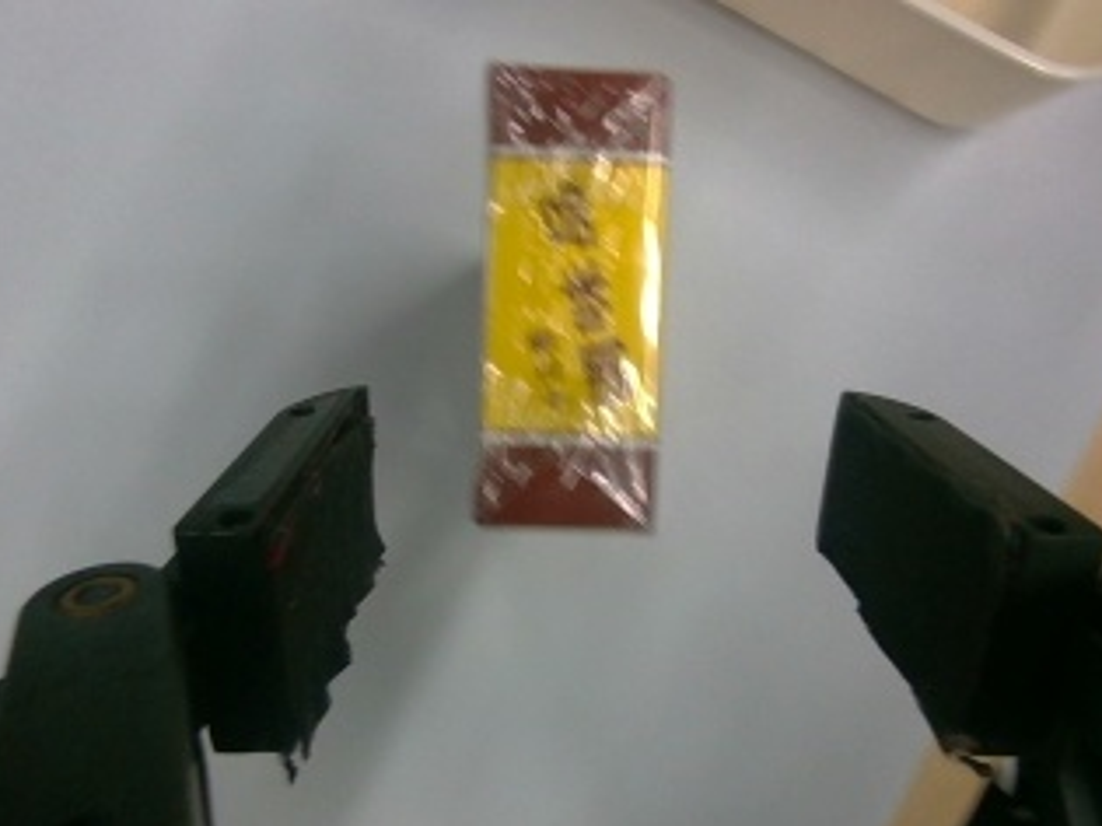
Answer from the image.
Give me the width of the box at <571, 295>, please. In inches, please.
The box at <571, 295>: about 0.9 inches.
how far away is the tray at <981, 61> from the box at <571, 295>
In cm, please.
My estimate is 14.1 centimeters.
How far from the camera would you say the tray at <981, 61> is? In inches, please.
I'd estimate 6.8 inches.
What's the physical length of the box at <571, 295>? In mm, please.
Estimated 58 millimeters.
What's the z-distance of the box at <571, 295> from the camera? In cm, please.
9.6 centimeters or so.
